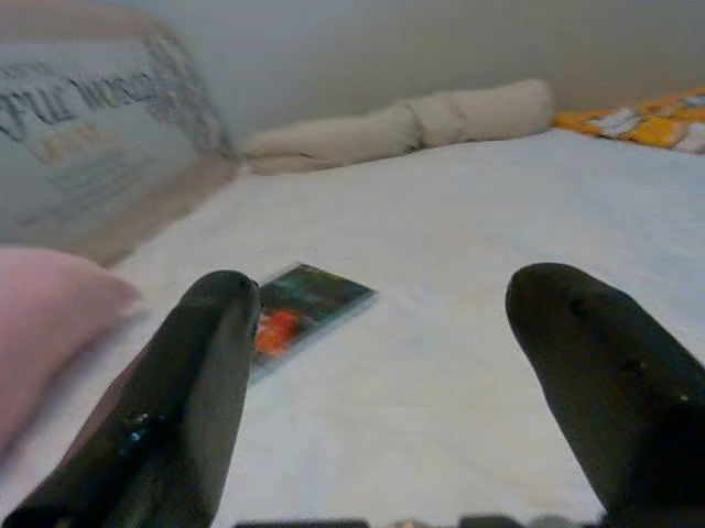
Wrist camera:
Query: Say whether the book near (303, 309) sits closer to the lens than the spot at pixel (188, 76) does.
Result: Yes.
Query: Say whether the spot at pixel (182, 209) sits closer to the lens than the spot at pixel (344, 336) does.
Result: No.
Query: Say whether the orange patterned cloth near (650, 120) sits closer to the lens than the spot at pixel (585, 293) does.
Result: No.
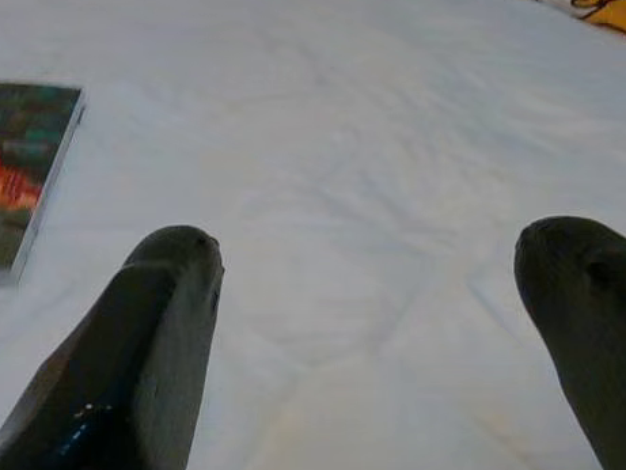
Query: Say whether the white quilted bed near (344, 124) sits closer to the lens than the spot at pixel (448, 325) does.
Result: No.
Query: Say whether the spot at pixel (473, 447) sits closer to the lens than the spot at pixel (418, 227) does.
Result: Yes.
Query: Say whether the spot at pixel (42, 124) sits closer to the lens than the spot at pixel (471, 57) does.
Result: Yes.
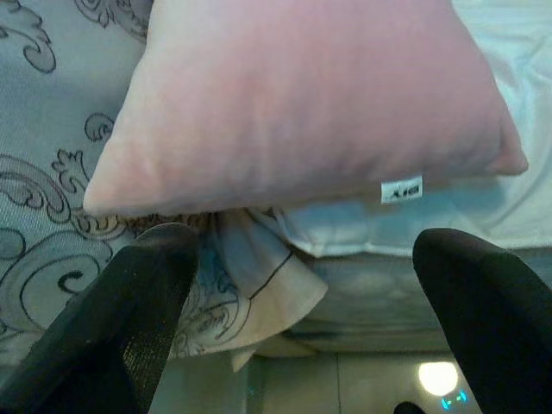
Query: Say whether the pillow near (301, 96) sits closer to the lens than the beige cloth near (259, 285) does.
Result: Yes.
Query: Say whether the spot at pixel (118, 131) sits closer to the lens than the spot at pixel (125, 333) does.
Result: No.
